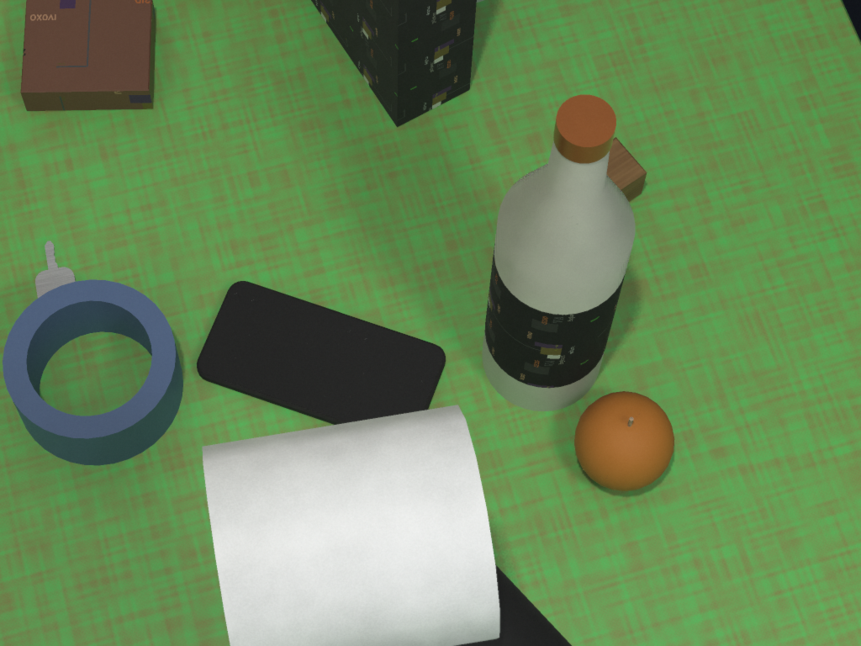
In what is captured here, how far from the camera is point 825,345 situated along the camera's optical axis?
4.063 ft

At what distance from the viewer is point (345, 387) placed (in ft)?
3.97

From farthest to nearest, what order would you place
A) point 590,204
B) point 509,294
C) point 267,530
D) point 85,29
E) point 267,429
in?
1. point 85,29
2. point 267,429
3. point 509,294
4. point 590,204
5. point 267,530

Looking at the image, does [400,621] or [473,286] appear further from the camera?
[473,286]

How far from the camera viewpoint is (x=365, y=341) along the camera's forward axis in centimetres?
122.4

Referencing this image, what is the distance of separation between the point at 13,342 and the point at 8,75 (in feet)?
0.74

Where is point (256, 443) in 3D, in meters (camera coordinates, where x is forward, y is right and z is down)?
(0.844, -0.076, 0.053)

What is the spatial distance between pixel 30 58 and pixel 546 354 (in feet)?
1.36

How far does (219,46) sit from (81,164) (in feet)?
0.42

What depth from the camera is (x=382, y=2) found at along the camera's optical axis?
1.19m

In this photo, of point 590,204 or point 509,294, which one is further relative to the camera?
point 509,294

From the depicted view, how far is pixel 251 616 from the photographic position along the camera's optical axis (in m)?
0.80

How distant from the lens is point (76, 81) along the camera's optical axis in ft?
4.18

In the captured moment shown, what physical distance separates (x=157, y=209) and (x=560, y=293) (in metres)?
0.34

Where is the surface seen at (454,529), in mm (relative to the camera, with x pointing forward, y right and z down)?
(810, 10, 87)

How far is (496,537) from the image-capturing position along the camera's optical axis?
1.18 m

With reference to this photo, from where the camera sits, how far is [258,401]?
1.21 m
